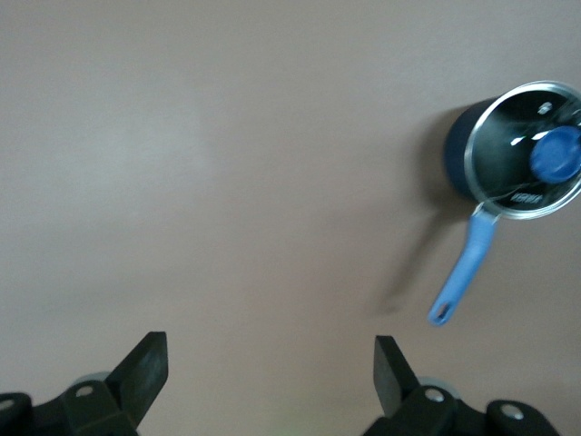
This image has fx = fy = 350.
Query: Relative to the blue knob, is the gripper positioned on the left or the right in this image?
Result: left
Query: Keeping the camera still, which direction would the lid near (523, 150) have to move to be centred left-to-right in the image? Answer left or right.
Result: left
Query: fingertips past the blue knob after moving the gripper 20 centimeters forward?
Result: no
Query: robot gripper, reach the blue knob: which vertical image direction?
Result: up
